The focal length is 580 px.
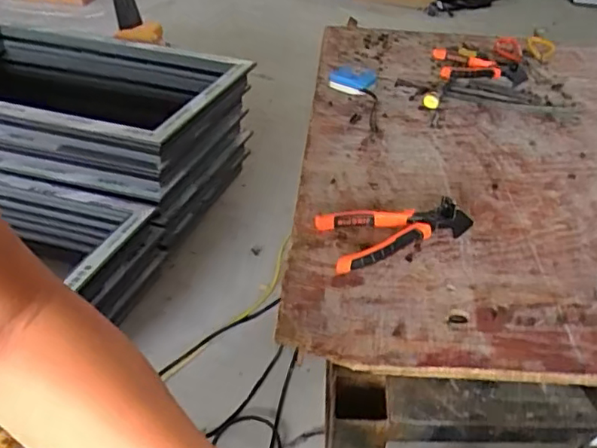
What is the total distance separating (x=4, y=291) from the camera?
33.8 cm

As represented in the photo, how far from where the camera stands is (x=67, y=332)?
1.216 feet

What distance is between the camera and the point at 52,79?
6.270 ft

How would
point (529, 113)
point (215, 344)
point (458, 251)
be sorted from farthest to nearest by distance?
point (215, 344)
point (529, 113)
point (458, 251)

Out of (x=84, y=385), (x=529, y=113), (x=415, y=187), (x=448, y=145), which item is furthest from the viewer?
(x=529, y=113)

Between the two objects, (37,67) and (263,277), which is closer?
(263,277)

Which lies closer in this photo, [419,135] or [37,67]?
[419,135]

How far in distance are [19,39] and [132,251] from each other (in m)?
0.899

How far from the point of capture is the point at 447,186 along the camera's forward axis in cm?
72.0

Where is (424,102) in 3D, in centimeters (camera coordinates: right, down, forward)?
(20.2, -19.4, 89.9)

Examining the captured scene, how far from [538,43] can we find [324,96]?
49.3 centimetres

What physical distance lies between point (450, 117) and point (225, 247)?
1.070 m

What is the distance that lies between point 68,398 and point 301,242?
319 millimetres

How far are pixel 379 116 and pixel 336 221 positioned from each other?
0.995 feet

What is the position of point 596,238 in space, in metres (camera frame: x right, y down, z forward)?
(0.354, 0.017, 0.647)

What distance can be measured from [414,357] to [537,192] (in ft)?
1.120

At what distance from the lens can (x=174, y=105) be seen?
1.832 m

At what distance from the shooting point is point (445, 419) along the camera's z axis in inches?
19.03

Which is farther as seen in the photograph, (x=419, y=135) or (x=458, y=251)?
(x=419, y=135)

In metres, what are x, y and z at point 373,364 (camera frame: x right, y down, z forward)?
(0.067, 0.123, 0.507)

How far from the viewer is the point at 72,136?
1.418m

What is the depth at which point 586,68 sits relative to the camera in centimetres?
105.6

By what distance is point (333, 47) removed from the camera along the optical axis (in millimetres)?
1130
